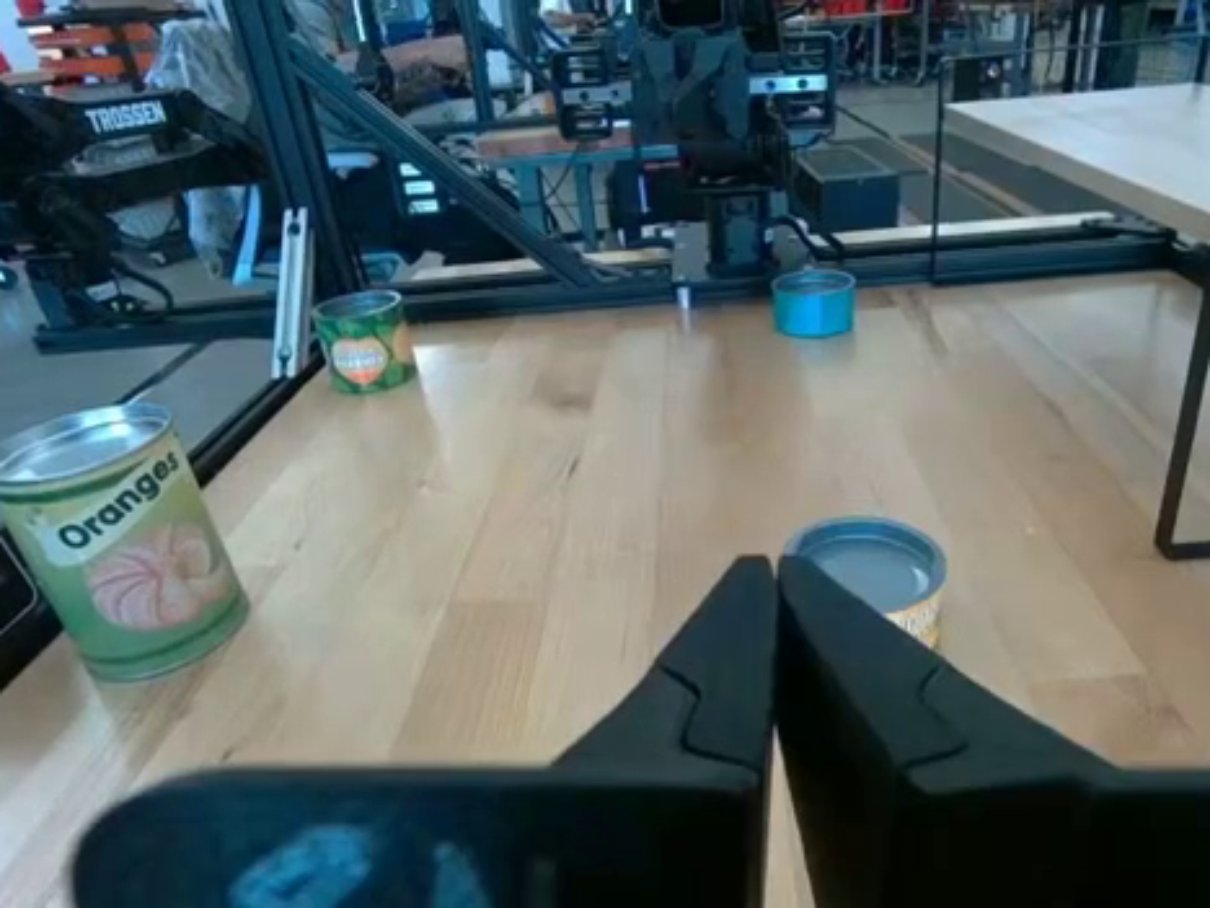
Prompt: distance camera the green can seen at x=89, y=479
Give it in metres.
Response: 0.316

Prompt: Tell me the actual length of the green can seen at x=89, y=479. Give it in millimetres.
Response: 117

